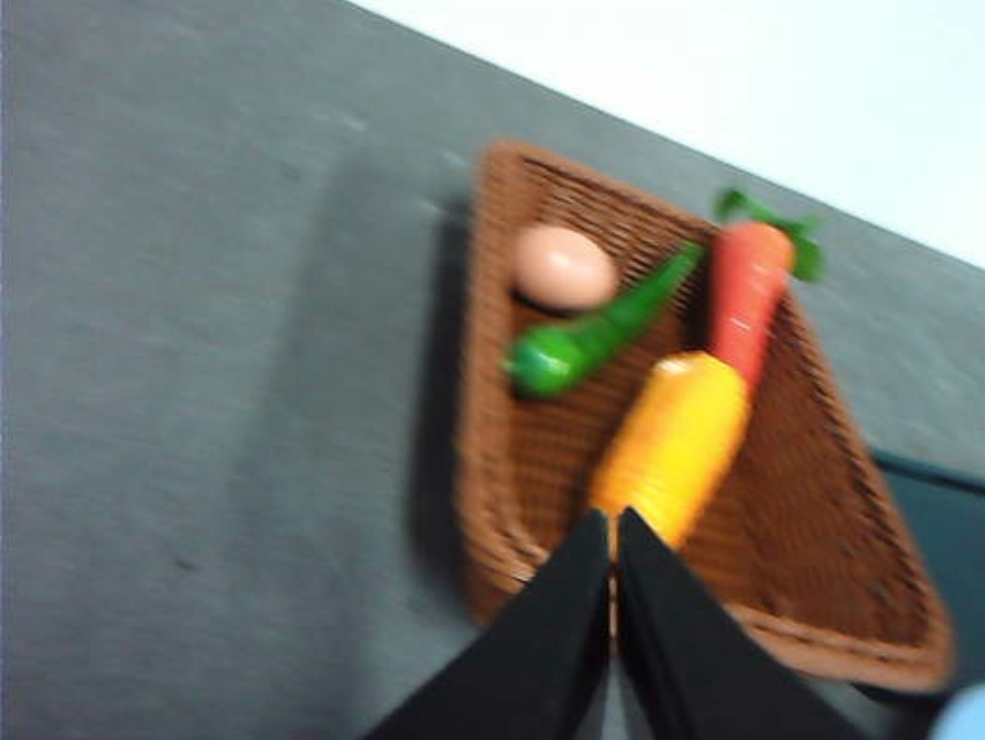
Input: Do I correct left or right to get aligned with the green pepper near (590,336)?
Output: left
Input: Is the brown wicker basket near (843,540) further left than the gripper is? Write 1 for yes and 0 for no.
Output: 0
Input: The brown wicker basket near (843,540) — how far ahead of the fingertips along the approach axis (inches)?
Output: 8.1 in
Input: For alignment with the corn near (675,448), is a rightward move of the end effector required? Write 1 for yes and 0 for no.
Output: 1
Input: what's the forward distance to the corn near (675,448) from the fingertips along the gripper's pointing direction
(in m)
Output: 0.195 m
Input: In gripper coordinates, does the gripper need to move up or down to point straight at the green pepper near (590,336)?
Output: down
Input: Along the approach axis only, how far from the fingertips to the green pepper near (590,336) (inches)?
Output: 10.5 in
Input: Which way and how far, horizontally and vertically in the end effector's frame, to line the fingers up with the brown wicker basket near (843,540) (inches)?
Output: right 3.9 in, down 5.7 in
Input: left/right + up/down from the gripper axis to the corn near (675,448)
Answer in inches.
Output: right 0.9 in, down 3.7 in
